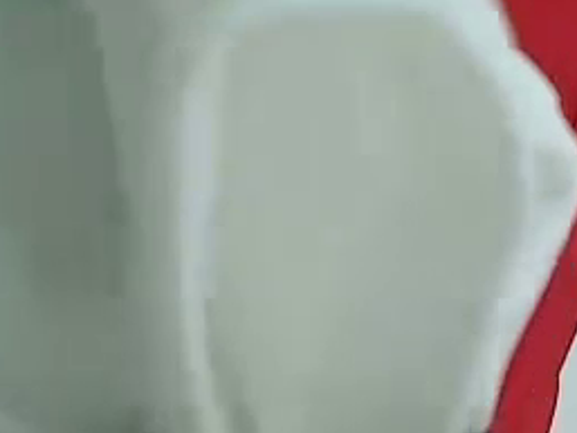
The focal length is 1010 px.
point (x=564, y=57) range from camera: 23.7 centimeters.
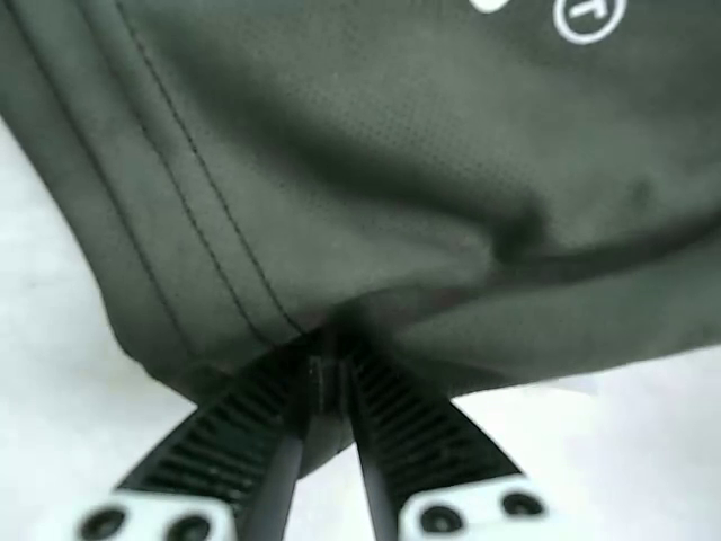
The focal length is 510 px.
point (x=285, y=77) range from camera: 9.4 centimeters.
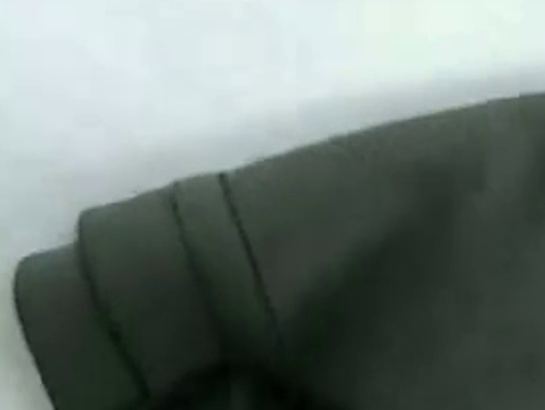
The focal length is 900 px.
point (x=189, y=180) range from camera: 11.1 centimeters.
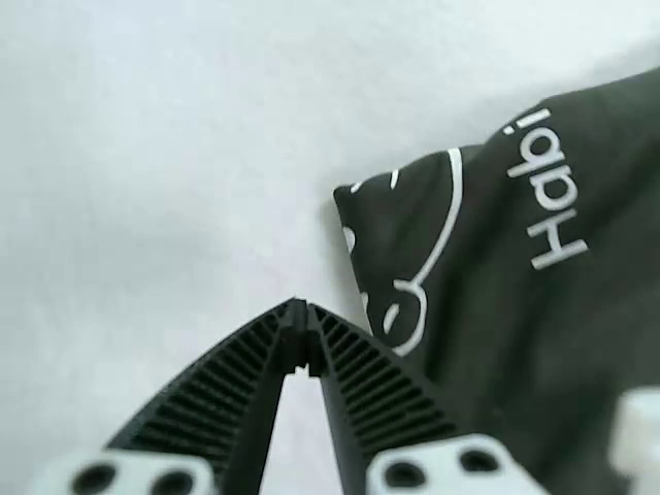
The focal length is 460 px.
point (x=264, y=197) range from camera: 18.8 centimeters.
